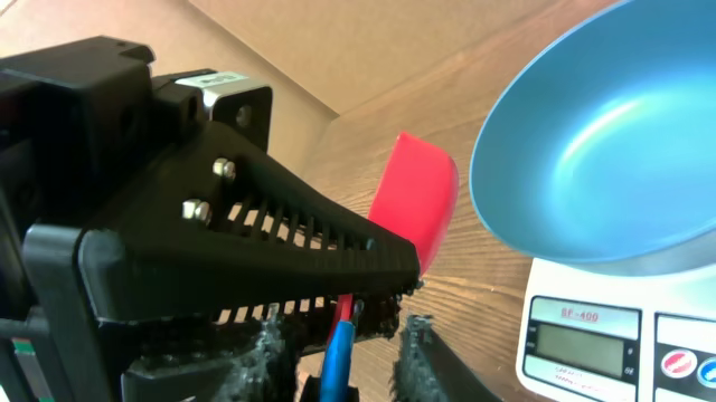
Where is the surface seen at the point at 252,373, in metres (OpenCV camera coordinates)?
(-0.017, 0.030, 0.061)

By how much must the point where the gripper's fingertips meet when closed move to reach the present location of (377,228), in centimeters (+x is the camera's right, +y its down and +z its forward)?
(0.7, -2.6, 1.5)

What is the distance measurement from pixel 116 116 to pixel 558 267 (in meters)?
0.27

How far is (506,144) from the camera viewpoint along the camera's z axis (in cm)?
26.9

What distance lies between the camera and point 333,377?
0.08 m

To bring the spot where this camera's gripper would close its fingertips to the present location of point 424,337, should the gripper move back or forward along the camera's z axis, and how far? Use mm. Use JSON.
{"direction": "back", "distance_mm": 17}

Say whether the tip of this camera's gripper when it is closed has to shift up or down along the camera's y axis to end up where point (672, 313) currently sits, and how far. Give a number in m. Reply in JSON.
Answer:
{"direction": "down", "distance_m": 0.027}

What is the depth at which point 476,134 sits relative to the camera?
0.44m

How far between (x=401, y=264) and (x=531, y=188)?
8.09 inches

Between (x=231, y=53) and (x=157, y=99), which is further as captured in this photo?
(x=231, y=53)

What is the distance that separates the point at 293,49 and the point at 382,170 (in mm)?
338

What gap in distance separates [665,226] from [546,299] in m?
0.08

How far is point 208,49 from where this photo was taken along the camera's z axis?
2.547ft

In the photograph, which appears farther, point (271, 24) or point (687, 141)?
point (271, 24)

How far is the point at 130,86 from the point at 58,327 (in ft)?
0.18

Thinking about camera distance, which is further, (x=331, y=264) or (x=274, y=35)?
(x=274, y=35)

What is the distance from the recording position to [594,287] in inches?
9.02

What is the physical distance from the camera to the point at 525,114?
0.882 feet

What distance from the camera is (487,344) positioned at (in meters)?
0.30

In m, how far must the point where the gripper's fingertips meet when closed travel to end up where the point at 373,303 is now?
0.02

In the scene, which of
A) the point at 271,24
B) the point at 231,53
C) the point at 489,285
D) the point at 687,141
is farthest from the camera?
the point at 231,53

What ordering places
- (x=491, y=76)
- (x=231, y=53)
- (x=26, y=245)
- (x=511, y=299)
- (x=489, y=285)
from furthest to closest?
(x=231, y=53) → (x=491, y=76) → (x=489, y=285) → (x=511, y=299) → (x=26, y=245)

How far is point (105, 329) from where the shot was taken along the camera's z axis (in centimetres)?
7.7

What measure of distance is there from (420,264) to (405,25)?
1.795 ft

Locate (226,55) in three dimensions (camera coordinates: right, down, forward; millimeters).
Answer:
(-283, -317, 795)

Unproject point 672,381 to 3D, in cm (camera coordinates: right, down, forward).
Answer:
(16.2, 9.3, 18.4)

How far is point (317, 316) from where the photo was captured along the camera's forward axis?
104 millimetres
